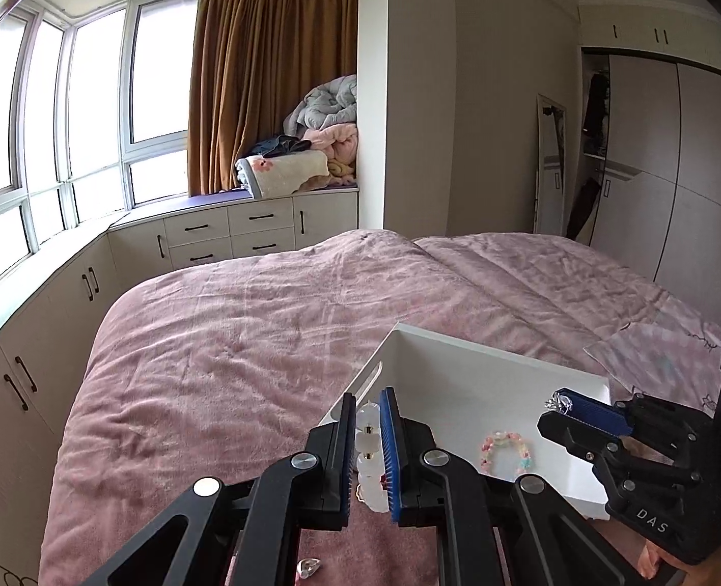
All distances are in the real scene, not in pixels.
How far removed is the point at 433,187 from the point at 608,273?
0.939 metres

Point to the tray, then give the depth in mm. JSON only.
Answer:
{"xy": [466, 372], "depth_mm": 371}

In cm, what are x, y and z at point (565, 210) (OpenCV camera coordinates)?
(167.7, -72.2, 211.2)

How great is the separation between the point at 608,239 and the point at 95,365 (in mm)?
2882

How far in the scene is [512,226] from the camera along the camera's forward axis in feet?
6.409

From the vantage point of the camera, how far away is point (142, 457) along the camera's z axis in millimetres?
287

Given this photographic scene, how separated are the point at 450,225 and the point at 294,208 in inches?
35.08

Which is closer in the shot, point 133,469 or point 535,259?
point 133,469

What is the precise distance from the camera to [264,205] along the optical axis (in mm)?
1565

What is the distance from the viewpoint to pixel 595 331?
22.12 inches

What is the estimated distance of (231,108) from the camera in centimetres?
159.1

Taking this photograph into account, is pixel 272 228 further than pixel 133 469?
Yes

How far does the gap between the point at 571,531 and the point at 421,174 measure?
1.576 metres

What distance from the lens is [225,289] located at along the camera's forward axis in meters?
0.650

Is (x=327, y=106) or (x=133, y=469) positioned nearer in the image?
(x=133, y=469)

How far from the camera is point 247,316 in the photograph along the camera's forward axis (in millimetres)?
570

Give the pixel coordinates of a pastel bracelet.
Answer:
[505, 449]

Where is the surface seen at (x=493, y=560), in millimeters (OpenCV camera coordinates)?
(24, 47, 37)

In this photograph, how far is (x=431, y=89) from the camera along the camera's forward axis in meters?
1.260
